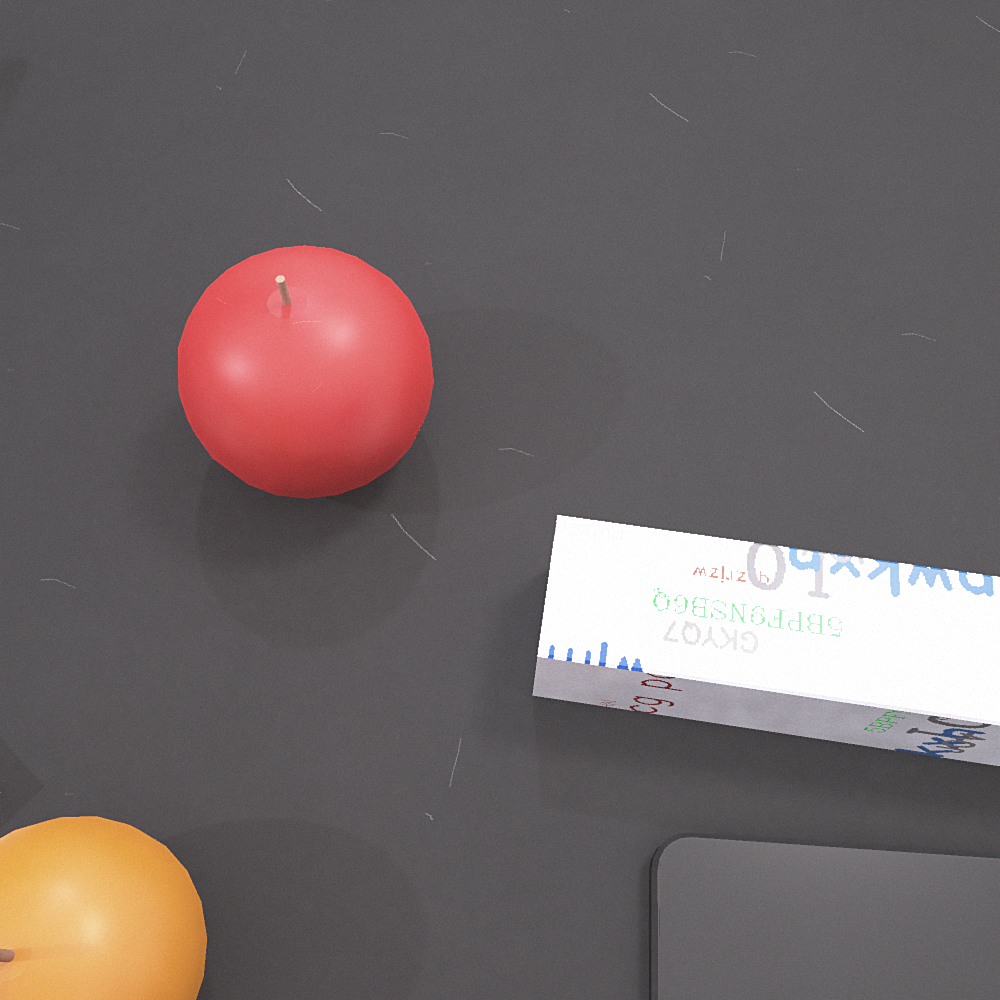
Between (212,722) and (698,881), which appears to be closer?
(698,881)

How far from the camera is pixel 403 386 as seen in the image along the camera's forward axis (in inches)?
11.47

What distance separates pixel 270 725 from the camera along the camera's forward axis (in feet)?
0.982

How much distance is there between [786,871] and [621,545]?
99 mm

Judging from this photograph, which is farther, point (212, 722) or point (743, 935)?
point (212, 722)

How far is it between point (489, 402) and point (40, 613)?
16.0 centimetres

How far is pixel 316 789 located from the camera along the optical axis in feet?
0.955

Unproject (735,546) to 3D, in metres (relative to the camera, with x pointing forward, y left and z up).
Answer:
(0.283, -0.066, -0.013)

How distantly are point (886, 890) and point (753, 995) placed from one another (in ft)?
0.152

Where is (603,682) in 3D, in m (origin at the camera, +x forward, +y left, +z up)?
(0.280, -0.029, -0.051)

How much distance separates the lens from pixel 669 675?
0.874 ft

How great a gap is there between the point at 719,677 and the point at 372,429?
118mm

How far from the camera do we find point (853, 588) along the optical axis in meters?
0.277

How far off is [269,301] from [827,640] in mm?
178

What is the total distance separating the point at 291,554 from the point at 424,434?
6.1cm

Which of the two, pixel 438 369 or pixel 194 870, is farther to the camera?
pixel 438 369

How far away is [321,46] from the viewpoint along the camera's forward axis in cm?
42.8

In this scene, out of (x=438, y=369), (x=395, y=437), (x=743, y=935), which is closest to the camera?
(x=743, y=935)

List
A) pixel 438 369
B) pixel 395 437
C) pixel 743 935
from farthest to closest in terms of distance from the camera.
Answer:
1. pixel 438 369
2. pixel 395 437
3. pixel 743 935

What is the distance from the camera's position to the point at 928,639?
0.271 metres

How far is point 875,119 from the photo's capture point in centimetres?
41.1

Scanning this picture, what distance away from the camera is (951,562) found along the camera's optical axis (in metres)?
0.324

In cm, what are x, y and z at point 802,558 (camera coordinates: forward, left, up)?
(28.1, -8.4, -1.6)
